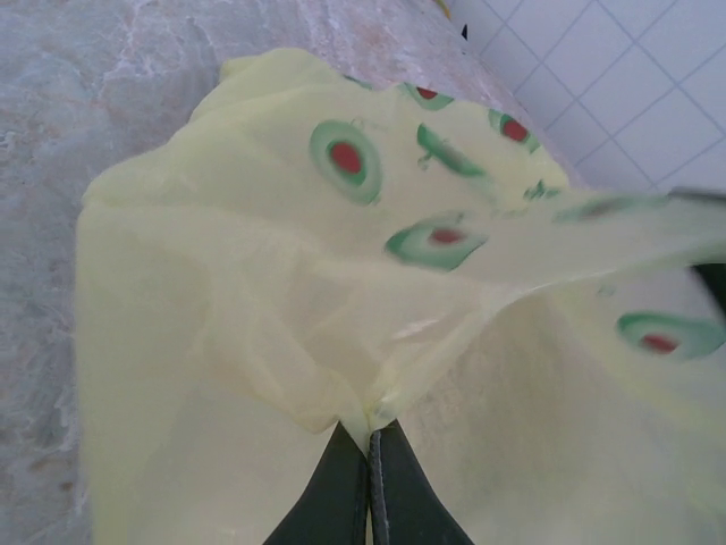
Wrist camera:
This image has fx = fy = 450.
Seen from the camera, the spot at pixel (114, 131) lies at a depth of 319 mm.
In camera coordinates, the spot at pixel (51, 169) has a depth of 288 mm.
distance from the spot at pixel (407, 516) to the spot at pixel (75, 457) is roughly 237 mm
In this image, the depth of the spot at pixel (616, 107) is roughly 544 mm.
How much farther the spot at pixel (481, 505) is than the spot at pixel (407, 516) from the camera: 220 mm.
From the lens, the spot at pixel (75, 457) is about 225 mm away.
